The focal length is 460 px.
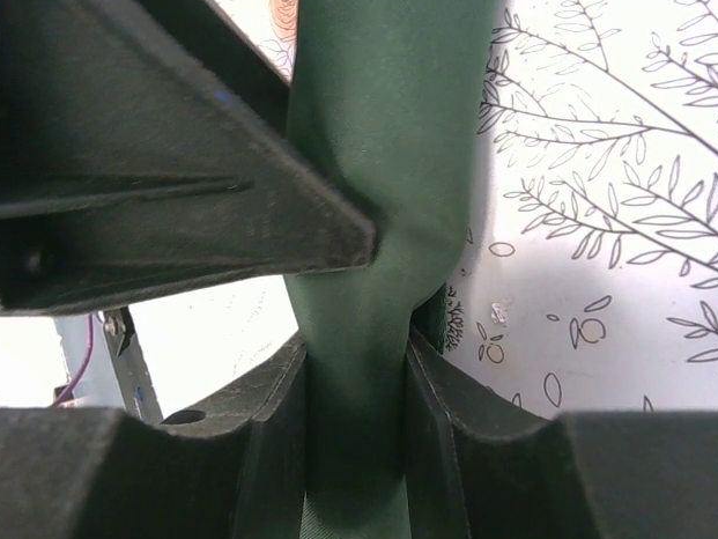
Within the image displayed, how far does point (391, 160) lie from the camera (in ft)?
0.37

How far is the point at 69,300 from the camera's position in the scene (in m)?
0.09

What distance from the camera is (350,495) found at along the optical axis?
13.5cm

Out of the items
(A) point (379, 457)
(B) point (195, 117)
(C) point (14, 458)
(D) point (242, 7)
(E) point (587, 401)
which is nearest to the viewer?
(C) point (14, 458)

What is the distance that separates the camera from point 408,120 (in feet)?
0.36

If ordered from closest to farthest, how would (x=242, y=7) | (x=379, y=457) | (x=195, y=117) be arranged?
(x=195, y=117)
(x=379, y=457)
(x=242, y=7)

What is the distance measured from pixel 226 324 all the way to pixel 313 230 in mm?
174

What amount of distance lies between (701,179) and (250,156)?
9.0cm

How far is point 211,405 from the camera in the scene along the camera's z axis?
0.08m

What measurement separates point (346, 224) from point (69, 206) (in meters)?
0.06

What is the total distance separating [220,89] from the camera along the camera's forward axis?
87 millimetres

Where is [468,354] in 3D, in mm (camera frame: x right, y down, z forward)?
(33, 25, 135)

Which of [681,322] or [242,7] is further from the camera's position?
[242,7]

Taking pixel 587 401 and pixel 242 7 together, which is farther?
pixel 242 7

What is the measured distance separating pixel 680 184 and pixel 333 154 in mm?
76

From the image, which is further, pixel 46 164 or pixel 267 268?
pixel 267 268

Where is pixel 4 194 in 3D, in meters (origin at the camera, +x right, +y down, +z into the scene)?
(-0.065, -0.014, 0.083)

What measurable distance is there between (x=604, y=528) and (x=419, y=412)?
0.07 m

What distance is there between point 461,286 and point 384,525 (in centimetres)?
7.7

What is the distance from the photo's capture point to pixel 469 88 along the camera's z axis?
0.366 ft

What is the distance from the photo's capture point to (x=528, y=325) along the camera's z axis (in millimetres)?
119

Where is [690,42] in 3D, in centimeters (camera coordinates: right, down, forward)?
(6.3, -4.3, 8.6)

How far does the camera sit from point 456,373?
99mm
